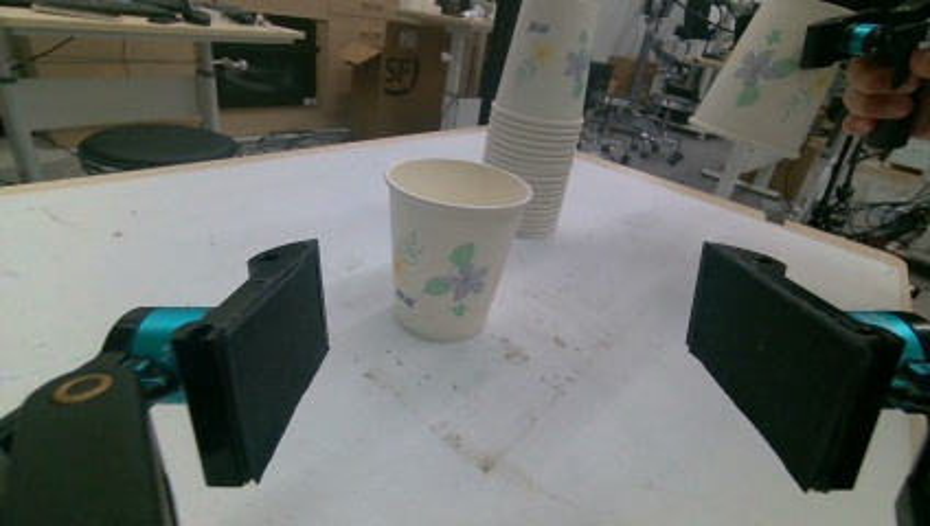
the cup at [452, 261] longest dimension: 4 inches.
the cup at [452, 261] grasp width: 2 inches.
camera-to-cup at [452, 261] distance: 9 inches.
